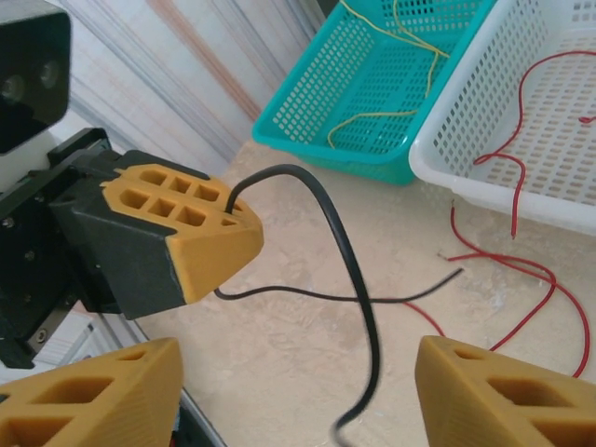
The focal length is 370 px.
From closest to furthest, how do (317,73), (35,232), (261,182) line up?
(35,232) < (317,73) < (261,182)

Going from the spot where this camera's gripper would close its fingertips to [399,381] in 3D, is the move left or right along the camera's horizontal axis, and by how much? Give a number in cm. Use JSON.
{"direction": "right", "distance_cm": 10.6}

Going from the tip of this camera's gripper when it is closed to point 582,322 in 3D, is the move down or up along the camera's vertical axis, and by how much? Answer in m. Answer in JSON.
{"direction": "down", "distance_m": 0.056}

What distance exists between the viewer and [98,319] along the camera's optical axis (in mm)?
708

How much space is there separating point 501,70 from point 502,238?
203 mm

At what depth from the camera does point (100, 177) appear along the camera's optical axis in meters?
0.15

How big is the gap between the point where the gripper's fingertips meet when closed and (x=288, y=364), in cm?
38.7

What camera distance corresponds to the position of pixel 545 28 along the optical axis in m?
0.46

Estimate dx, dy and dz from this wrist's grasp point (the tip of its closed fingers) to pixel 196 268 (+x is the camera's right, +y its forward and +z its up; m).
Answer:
(-0.039, 0.049, 0.015)

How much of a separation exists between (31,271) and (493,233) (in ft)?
1.35

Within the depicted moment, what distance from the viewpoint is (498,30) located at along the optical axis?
0.42 meters

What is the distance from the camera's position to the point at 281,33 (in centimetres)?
79.7

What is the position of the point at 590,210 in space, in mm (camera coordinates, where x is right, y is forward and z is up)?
(217, 267, 8)

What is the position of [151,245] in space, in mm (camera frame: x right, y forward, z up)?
(-53, 135, -9)

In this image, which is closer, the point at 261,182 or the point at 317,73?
the point at 317,73

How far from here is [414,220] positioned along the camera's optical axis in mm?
459

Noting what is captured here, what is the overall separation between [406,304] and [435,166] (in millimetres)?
156

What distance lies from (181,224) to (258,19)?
2.433ft

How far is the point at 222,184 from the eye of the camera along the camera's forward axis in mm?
170

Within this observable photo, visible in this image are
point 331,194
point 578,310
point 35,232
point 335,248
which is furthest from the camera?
point 331,194

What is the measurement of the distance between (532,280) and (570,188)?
0.11 m

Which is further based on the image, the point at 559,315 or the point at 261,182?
the point at 261,182

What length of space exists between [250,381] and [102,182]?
0.39 metres

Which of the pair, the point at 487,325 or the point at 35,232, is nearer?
the point at 35,232

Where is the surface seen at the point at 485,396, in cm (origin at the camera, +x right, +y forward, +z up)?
(3.3, 6.4, -3.1)

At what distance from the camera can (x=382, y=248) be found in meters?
0.46

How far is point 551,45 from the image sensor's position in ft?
1.54
